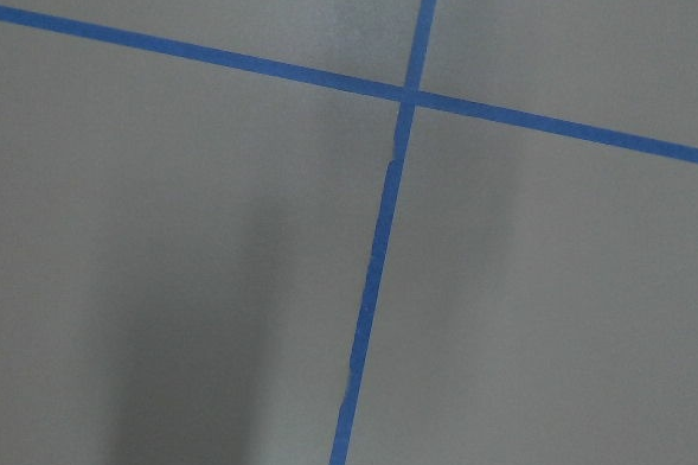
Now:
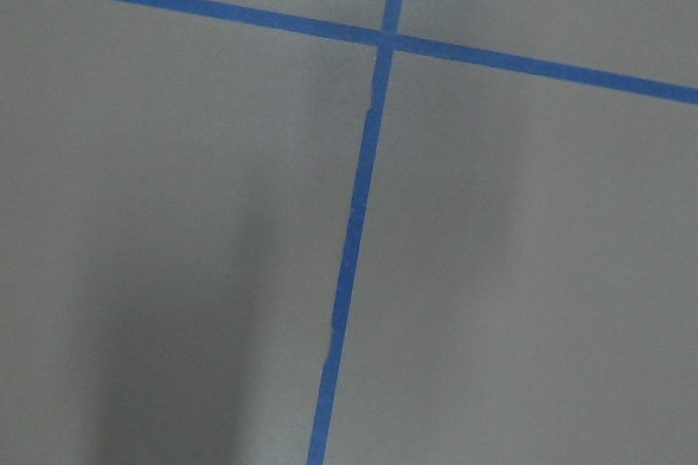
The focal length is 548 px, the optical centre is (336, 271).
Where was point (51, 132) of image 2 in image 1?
[85, 174]
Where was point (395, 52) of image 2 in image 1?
[417, 108]
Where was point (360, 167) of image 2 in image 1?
[381, 216]
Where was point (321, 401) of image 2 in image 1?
[337, 442]
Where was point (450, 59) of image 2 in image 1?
[469, 116]
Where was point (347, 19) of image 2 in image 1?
[372, 75]
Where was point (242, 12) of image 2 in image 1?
[272, 65]
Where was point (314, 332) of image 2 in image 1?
[332, 375]
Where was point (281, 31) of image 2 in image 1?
[308, 84]
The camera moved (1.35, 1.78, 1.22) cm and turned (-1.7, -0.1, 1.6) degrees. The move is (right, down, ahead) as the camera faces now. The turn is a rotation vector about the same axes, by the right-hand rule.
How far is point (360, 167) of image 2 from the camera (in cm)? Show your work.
Match in image 1: (381, 216)
Lens distortion: small
Corrected for the turn = (381, 216) rotated by (1.7, 0.1, -1.6) degrees = (380, 198)
Parallax in y = 198 - 167 = 31 px
Pixels from centre = 198 - 271 = -73 px
Depth = (focal length * move down - pixels from centre * move ahead) / parallax = (548 * 1.78 - (-73) * 1.22) / 31 = (975.44 - (-89.06)) / 31 = 1064.5 / 31 = 34.3 cm
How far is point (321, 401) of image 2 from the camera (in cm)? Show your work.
Match in image 1: (337, 442)
Lens distortion: small
Corrected for the turn = (337, 442) rotated by (1.7, 0.1, -1.6) degrees = (342, 424)
Parallax in y = 424 - 401 = 23 px
Pixels from centre = 424 - 271 = 153 px
Depth = (focal length * move down - pixels from centre * move ahead) / parallax = (548 * 1.78 - 153 * 1.22) / 23 = (975.44 - 186.66) / 23 = 788.78 / 23 = 34.3 cm
